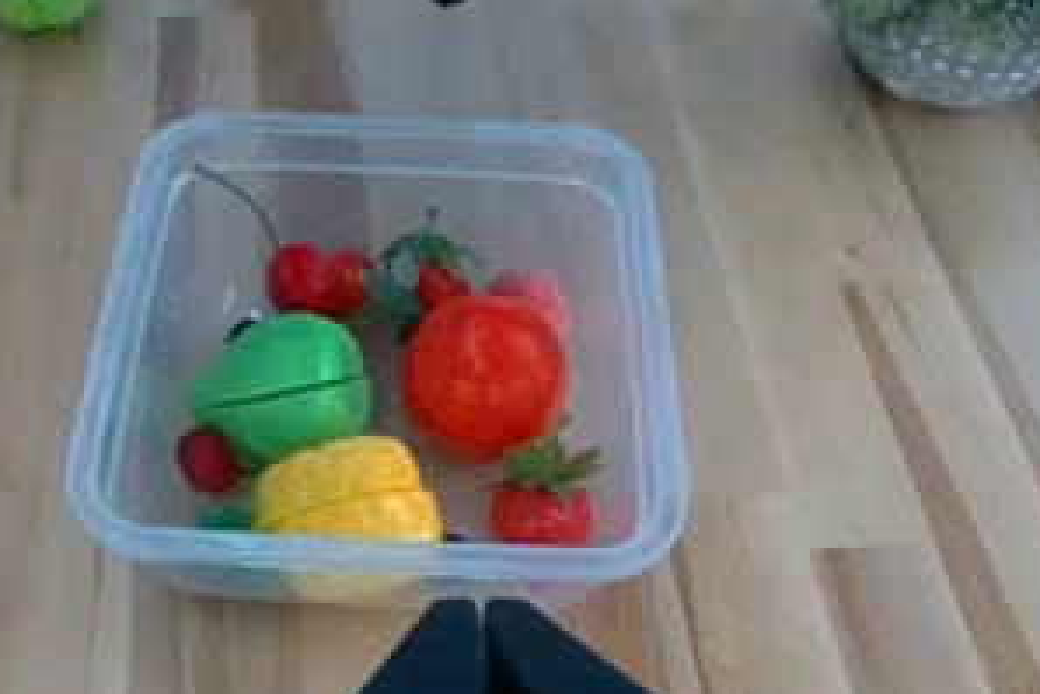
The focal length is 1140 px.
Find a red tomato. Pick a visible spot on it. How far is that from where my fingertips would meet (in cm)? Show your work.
Where the fingertips would meet: at (486, 647), depth ≈ 10.9 cm
Red tomato: at (486, 374), depth ≈ 36.1 cm
Forward = object depth − fingertip depth = 36.1 − 10.9 = 25.2 cm
Right of the fingertips ≈ 2.5 cm
Down from the fingertips ≈ -4.4 cm
Straight-line distance = √(forward² + right² + down²) = √(25.2² + 2.5² + (-4.4)²) = 25.7 cm
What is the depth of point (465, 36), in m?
0.515
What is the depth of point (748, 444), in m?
0.395
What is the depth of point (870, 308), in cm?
42.9
